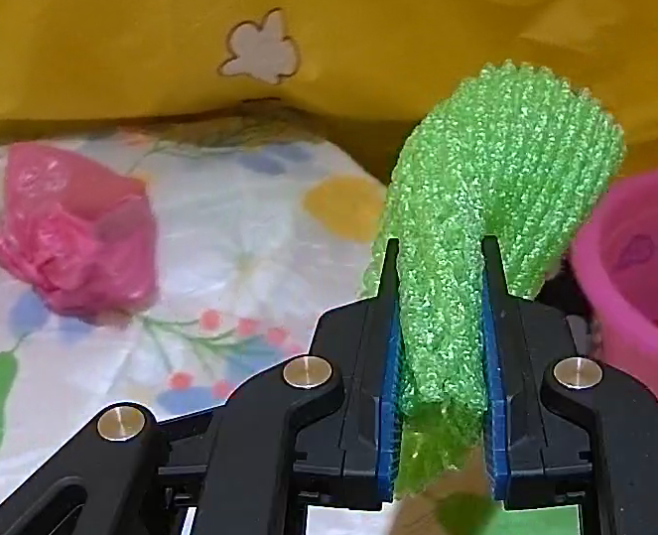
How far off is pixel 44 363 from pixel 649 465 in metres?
0.334

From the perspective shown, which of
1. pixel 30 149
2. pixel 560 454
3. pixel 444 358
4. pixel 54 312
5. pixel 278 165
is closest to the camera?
pixel 560 454

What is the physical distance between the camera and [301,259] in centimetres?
39.3

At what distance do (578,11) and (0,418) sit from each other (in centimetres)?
60.5

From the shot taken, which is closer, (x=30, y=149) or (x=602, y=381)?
(x=602, y=381)

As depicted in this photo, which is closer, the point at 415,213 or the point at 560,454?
the point at 560,454

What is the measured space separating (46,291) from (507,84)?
31.2cm

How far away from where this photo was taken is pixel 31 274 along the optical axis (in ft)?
1.148

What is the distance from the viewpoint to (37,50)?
399 mm

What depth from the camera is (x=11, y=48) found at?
0.399 m

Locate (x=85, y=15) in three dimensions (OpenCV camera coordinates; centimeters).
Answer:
(-17.9, -16.4, 37.8)

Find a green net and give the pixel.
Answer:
[450,290]

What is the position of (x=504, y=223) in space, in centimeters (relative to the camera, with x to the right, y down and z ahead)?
(3.6, -0.9, 12.3)

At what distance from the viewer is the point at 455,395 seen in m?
0.095

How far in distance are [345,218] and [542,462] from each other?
36.4 cm

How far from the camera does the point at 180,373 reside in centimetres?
32.8

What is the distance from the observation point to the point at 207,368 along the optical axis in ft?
1.084

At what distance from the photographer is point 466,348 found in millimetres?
99
